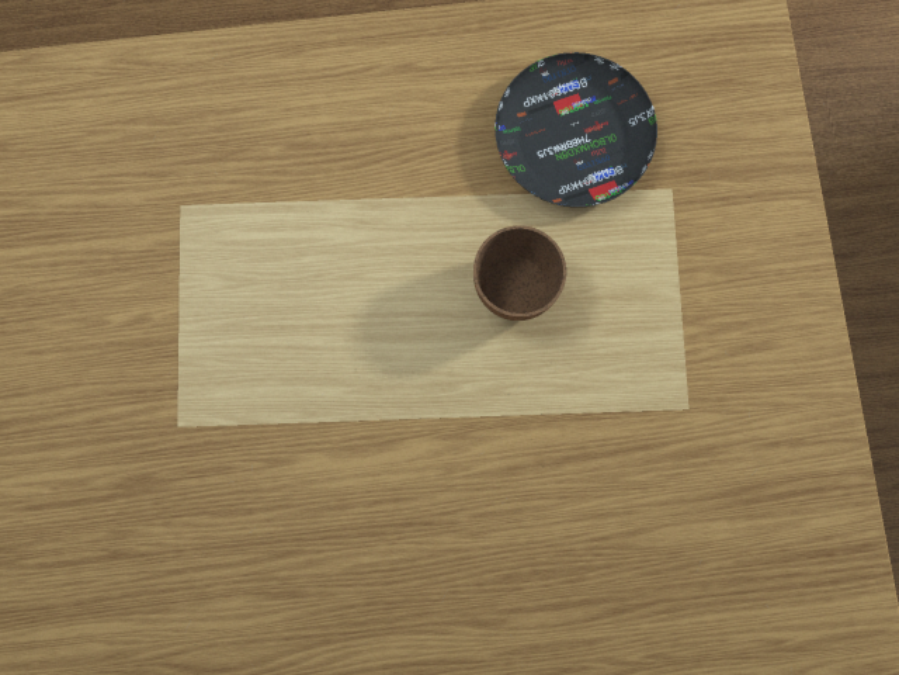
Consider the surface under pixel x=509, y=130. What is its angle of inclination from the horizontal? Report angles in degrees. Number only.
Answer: 25
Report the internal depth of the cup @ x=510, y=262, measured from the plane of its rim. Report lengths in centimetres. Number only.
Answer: 5.6
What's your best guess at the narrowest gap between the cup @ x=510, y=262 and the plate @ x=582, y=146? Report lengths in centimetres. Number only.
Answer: 4.2
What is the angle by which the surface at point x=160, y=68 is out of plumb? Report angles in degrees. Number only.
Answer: 90
